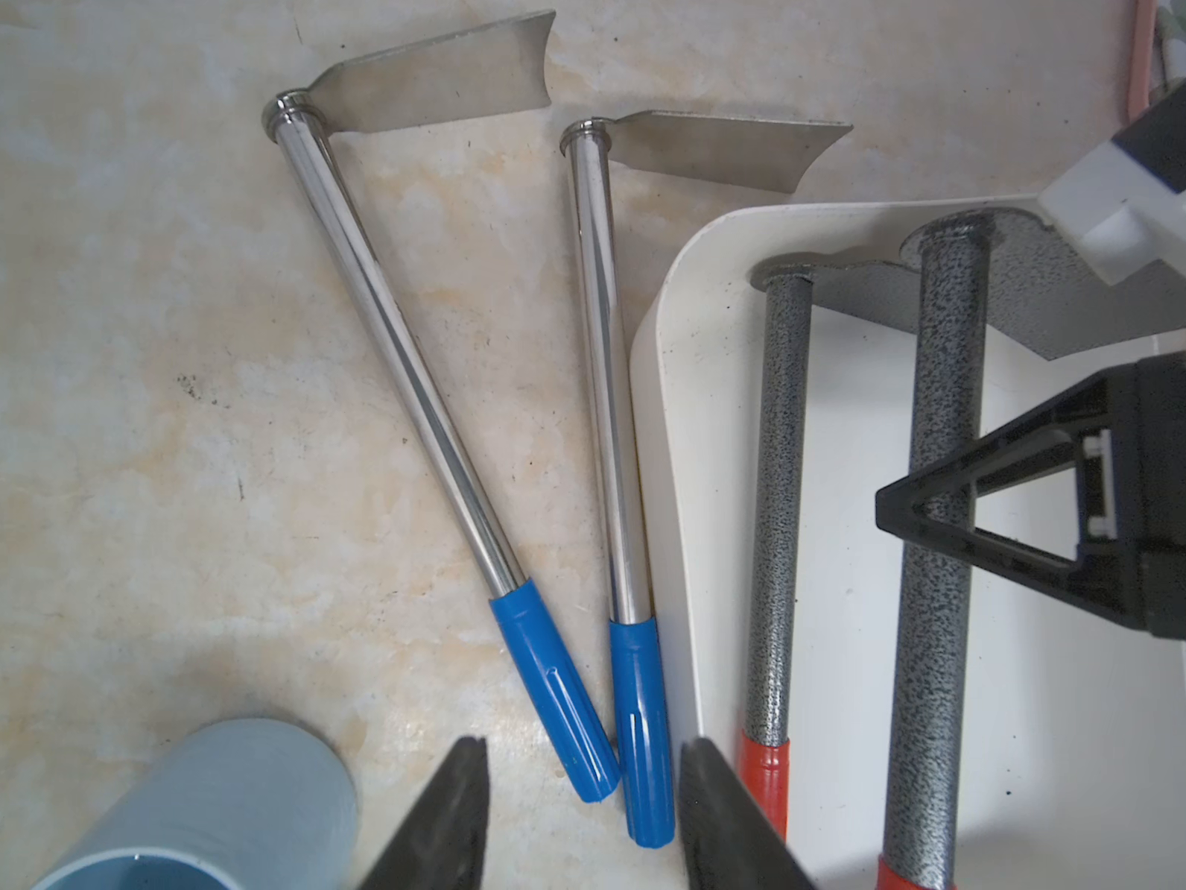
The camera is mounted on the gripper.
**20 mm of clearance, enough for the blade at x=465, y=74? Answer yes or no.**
no

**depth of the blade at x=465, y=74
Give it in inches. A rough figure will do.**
It's about 9 in away.

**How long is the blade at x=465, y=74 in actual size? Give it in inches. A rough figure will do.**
Looks like 4 in.

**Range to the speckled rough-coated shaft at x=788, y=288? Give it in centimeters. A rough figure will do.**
The depth is 24 cm.

